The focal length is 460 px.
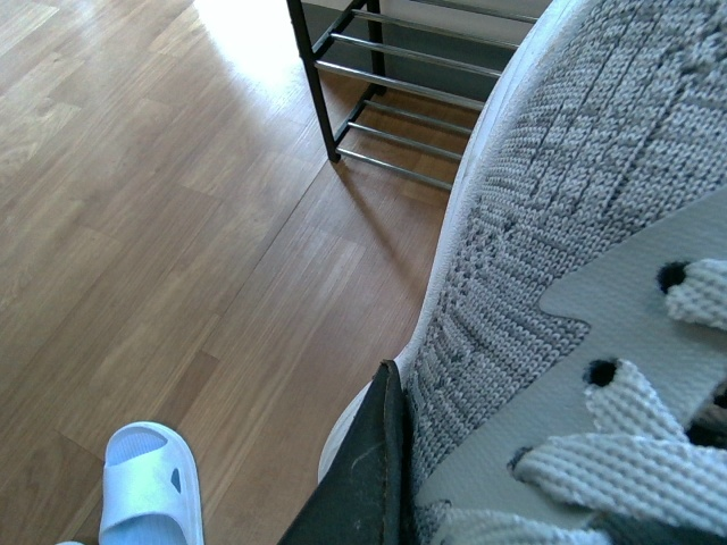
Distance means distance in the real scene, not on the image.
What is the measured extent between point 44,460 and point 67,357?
5.33 inches

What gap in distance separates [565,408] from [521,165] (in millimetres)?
43

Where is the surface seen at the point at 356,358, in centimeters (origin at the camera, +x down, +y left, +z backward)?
(10.0, 0.9, -56.9)

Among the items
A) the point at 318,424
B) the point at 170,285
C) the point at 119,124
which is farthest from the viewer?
the point at 119,124

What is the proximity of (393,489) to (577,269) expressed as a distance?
0.041 metres

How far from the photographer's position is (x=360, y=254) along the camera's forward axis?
642 mm

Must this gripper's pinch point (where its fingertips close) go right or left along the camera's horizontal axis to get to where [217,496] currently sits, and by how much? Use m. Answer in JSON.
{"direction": "left", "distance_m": 0.171}

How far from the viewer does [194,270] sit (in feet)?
2.174

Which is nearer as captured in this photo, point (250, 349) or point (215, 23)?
point (250, 349)

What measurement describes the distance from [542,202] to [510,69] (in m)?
0.060

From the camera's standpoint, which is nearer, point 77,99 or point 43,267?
point 43,267

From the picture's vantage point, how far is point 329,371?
0.565m

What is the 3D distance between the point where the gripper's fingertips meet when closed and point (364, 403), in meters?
0.021

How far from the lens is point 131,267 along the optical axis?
68.0 centimetres

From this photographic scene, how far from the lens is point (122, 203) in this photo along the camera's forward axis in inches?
29.50

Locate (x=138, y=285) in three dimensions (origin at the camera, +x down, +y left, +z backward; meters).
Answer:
(0.011, 0.330, -0.662)

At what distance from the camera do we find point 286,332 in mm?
597

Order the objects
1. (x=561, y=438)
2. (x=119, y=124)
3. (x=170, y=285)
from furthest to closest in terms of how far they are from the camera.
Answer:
(x=119, y=124), (x=170, y=285), (x=561, y=438)

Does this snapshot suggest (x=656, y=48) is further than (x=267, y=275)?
No

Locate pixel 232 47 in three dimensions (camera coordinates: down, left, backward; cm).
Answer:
(-48.5, 27.4, -94.4)

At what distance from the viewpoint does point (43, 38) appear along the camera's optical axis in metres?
1.054

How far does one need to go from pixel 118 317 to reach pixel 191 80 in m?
0.523

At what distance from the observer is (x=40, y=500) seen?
0.514 m

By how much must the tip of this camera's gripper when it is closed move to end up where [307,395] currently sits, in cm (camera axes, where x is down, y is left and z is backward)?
(12.2, 7.7, -45.1)

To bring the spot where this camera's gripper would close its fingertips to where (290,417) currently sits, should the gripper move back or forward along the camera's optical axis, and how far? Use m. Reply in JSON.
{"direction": "forward", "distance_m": 0.440}

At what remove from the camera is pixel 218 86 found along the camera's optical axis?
2.889 ft

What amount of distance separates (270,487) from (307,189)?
0.432m
